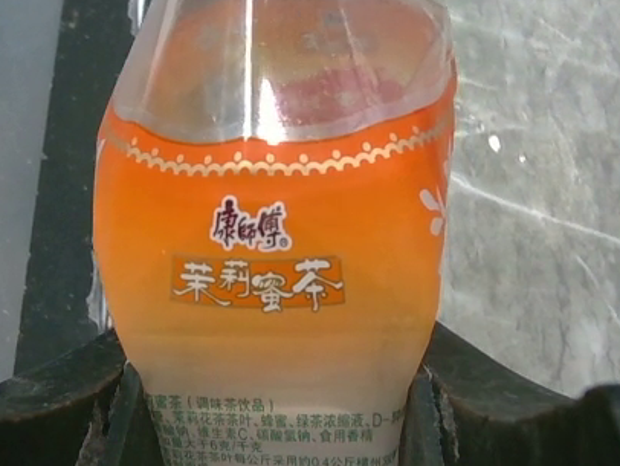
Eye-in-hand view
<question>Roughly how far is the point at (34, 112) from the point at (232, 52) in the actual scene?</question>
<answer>31.3 centimeters.</answer>
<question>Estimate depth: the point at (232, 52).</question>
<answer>8.5 centimeters.</answer>
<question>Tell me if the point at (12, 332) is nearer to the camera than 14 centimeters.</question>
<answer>No.</answer>
